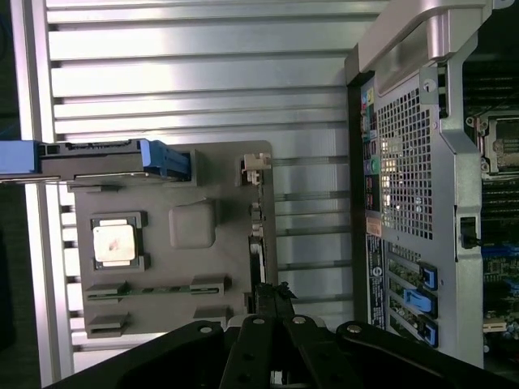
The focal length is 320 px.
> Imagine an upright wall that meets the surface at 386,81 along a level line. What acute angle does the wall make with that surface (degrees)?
3 degrees
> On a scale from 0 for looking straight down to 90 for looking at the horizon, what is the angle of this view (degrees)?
2 degrees
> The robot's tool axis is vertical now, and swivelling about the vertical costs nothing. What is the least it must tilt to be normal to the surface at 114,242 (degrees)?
1 degree
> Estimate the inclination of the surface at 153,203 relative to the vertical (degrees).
89 degrees
